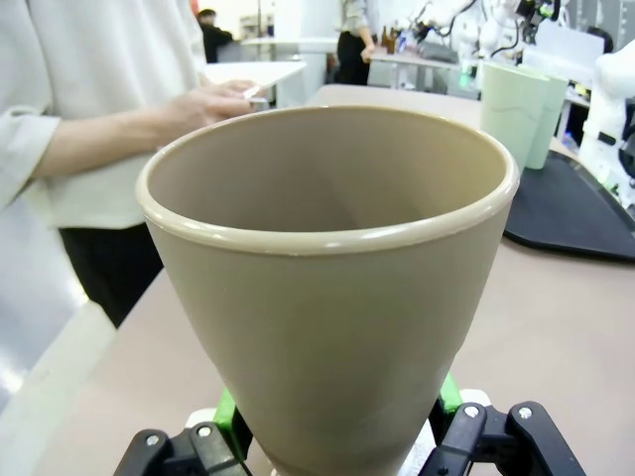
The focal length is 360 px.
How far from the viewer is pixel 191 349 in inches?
9.08

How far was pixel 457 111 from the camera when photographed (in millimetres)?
786

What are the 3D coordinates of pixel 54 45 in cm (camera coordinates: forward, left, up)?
(30.3, 31.7, 24.1)

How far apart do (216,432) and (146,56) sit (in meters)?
0.495

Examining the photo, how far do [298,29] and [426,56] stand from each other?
176.2 cm

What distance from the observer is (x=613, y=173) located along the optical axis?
717 millimetres

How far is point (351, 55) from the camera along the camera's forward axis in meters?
2.116

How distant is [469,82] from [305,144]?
251.1 cm

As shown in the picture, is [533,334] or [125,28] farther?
[125,28]

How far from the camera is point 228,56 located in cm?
355.1

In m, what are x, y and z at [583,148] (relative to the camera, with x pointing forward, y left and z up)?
(0.756, -0.715, 0.258)

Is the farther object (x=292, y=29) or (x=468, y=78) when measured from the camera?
(x=292, y=29)

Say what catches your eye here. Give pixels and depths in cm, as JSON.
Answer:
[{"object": "brown cup", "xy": [327, 297], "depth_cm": 5.4}]

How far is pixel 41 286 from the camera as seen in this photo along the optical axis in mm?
1491

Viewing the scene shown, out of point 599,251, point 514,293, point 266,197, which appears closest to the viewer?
point 266,197

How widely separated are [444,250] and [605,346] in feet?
0.950

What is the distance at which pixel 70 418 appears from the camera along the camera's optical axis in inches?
6.88

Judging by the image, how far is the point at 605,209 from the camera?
0.414m
